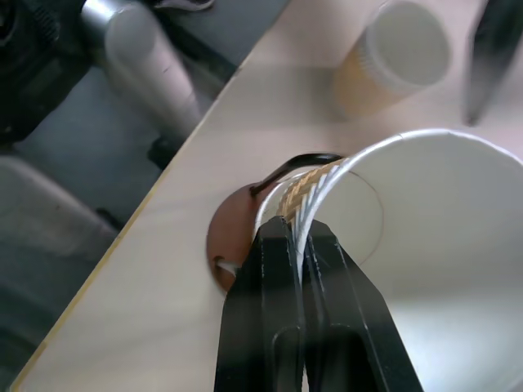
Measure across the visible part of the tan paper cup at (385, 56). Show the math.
Physical size: about 6.1 cm
Endpoints: (369, 23), (405, 97)
Apparent size = sqrt((405 - 369)^2 + (97 - 23)^2) = 82 px
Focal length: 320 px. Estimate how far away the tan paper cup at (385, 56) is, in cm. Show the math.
Distance = focal length * physical size / apparent size = 320 * 6.1 / 82 = 23.8 cm
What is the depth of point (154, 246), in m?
0.26
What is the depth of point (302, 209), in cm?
8.0
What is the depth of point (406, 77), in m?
0.24
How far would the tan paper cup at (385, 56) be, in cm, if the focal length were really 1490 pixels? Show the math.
Distance = focal length * physical size / apparent size = 1490 * 6.1 / 82 = 110.8 cm
